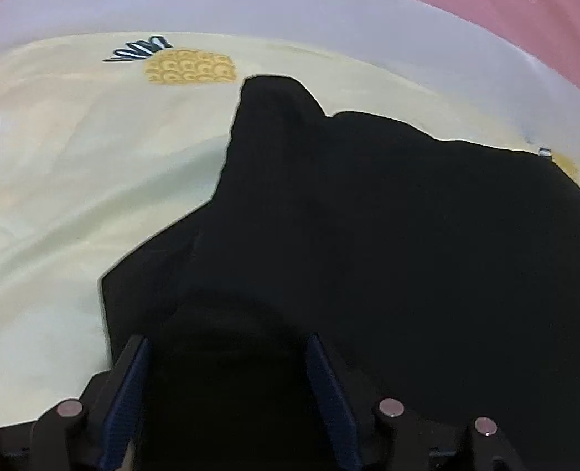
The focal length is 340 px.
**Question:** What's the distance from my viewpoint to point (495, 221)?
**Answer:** Approximately 0.179 m.

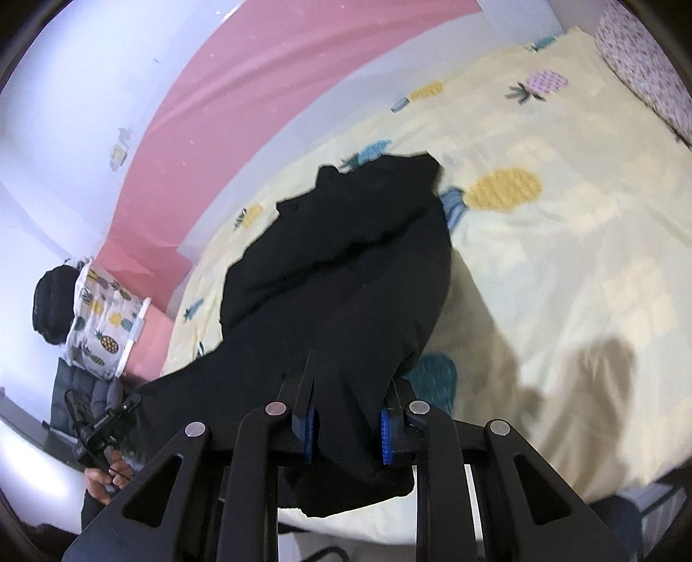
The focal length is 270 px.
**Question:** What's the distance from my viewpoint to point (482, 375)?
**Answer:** Approximately 0.215 m.

